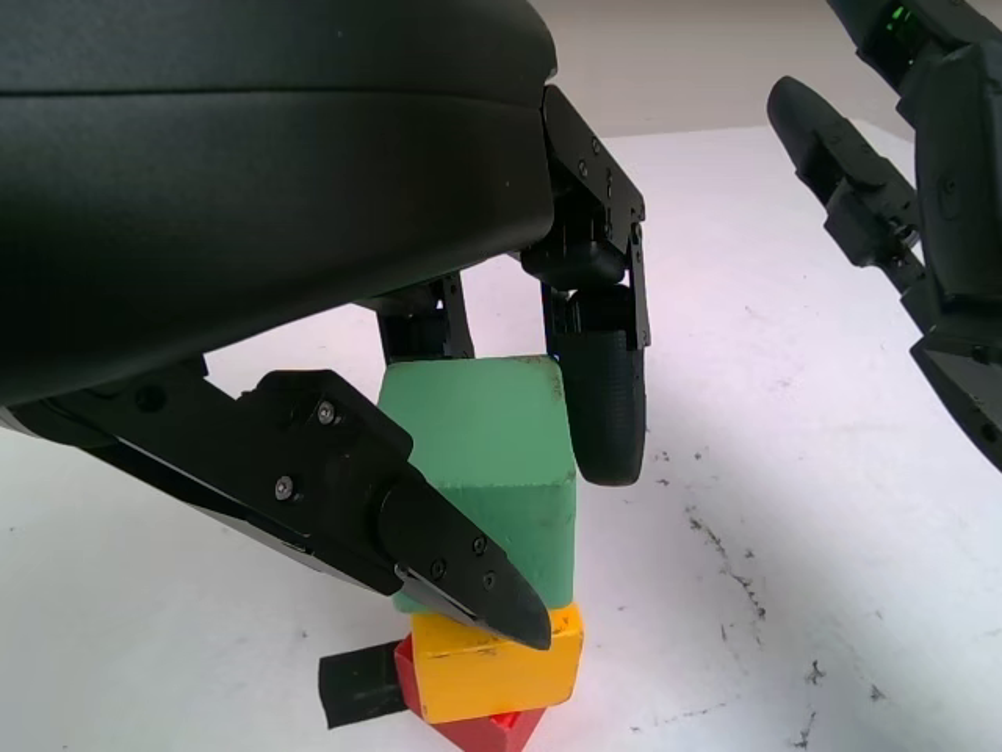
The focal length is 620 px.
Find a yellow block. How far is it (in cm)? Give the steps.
Position in the image: (475, 674)
Edge pixels: (416, 669), (578, 659)
Apparent size = √((578 - 416)² + (669 - 659)²) = 162 px
Actual size ≈ 4.6 cm
Distance from the camera = focal length · actual size / apparent size = 620 · 4.6 / 162 = 17.6 cm
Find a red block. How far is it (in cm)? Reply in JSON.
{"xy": [506, 732], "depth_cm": 19.2}
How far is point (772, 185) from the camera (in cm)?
63.4
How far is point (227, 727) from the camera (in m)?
0.230
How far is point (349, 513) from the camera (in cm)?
9.4
